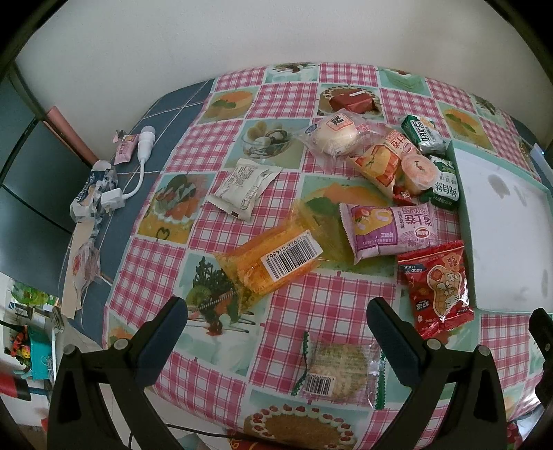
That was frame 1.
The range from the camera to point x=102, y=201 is 31.2 centimetres.
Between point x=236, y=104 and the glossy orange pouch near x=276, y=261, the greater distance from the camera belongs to point x=236, y=104.
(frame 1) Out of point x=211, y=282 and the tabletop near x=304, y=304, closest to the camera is the tabletop near x=304, y=304.
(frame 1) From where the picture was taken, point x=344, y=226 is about 23.2 centimetres away.
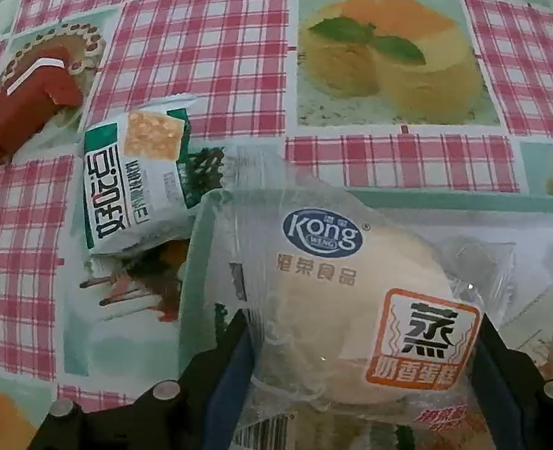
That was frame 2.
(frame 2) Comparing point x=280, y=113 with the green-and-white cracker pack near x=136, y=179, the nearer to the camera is the green-and-white cracker pack near x=136, y=179.
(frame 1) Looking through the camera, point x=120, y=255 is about 29.5 centimetres away.
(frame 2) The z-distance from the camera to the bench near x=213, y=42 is 21.3 centimetres.
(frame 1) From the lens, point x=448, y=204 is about 20.4 centimetres away.
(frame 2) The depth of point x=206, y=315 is 14.5 centimetres.
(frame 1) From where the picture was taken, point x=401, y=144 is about 22.0 centimetres away.
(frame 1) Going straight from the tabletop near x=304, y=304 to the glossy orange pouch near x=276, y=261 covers 5.6 centimetres.
